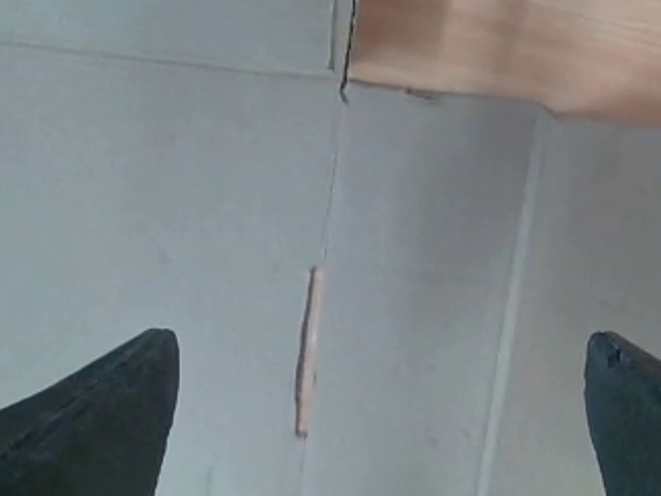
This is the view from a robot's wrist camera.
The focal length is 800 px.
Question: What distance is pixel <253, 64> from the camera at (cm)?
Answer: 25.2 cm

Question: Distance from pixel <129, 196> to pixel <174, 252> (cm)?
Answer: 2.3 cm

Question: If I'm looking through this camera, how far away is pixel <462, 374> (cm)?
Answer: 26.3 cm

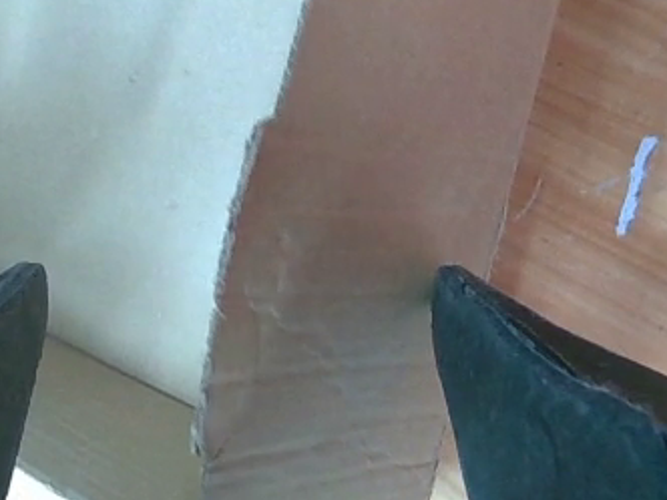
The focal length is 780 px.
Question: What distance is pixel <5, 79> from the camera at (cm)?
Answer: 29.3 cm

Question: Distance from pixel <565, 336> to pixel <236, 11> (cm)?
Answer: 17.2 cm

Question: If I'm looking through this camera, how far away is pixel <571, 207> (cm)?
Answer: 21.3 cm

